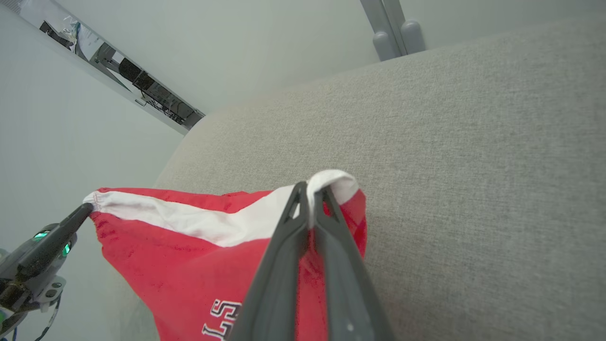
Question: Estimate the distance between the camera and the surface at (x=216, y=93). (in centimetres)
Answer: 102.1 centimetres

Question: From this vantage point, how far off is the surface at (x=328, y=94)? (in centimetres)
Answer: 31.5 centimetres

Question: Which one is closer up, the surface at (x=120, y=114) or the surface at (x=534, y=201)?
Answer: the surface at (x=534, y=201)

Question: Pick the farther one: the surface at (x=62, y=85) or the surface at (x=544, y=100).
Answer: the surface at (x=62, y=85)

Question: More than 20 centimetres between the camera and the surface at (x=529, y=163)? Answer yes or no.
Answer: no

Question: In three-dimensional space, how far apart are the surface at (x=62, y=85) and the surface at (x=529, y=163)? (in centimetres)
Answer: 112.3 centimetres

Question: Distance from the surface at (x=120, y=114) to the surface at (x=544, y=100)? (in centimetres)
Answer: 110.4 centimetres

